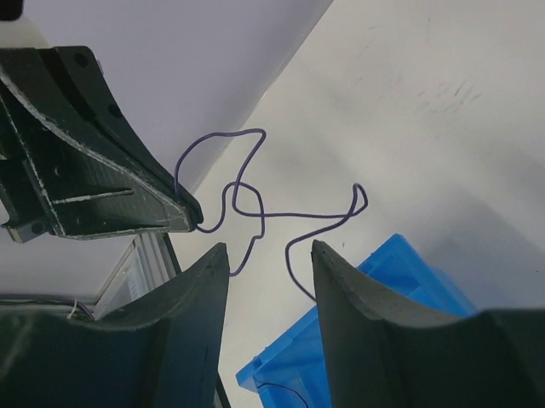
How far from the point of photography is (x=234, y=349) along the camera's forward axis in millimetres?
471

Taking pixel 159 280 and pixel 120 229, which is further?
pixel 159 280

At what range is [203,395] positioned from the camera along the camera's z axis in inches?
3.62

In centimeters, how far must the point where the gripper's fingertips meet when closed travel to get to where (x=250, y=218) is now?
35.9

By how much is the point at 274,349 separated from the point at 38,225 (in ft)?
0.67

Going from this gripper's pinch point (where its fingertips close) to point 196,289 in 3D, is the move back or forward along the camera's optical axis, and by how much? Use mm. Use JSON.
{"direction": "back", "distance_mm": 59}

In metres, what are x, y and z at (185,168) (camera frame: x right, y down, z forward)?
(-0.177, -0.079, 0.666)

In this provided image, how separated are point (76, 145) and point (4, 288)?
0.70 m

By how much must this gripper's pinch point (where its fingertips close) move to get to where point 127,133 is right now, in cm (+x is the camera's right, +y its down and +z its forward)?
(-7.9, -5.9, 3.3)

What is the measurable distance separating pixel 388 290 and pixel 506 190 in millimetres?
273

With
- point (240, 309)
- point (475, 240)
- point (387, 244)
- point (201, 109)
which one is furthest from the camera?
point (201, 109)

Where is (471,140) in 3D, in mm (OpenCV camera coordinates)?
(194, -66, 322)

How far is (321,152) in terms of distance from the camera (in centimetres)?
44.4

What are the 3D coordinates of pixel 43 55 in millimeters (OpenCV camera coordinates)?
(-120, -80, 172)

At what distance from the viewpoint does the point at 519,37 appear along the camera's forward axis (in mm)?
314

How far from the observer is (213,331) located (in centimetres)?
10.7

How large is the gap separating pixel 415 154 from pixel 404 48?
139 mm

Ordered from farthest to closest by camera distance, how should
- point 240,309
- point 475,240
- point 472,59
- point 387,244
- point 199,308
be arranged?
point 240,309, point 472,59, point 475,240, point 387,244, point 199,308

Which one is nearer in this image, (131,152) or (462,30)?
(131,152)

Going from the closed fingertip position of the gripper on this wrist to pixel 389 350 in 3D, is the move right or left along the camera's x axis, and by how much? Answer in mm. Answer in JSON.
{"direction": "right", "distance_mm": 20}

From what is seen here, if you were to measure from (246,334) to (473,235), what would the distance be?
312mm

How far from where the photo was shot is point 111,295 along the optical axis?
0.76 meters

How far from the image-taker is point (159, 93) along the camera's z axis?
0.55 meters

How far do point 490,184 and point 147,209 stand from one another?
0.974 feet

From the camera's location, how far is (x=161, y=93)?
21.63 inches

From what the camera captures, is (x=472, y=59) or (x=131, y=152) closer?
(x=131, y=152)

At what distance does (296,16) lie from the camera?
560mm
